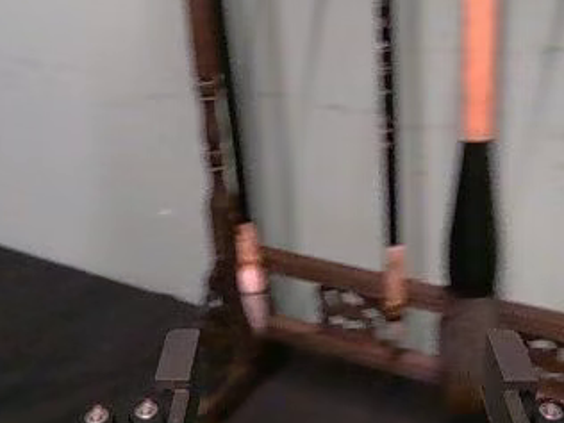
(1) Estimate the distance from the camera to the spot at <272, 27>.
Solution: The spot at <272, 27> sits about 406 mm away.
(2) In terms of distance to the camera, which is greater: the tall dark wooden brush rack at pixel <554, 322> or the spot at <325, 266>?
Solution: The spot at <325, 266> is the more distant one.
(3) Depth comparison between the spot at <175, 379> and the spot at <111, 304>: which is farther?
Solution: The spot at <111, 304> is more distant.
